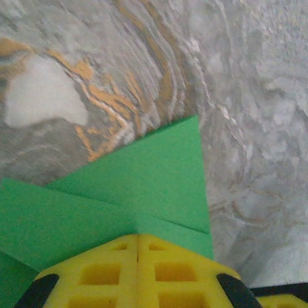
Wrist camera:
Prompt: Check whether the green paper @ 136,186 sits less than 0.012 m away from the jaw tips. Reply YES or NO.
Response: NO

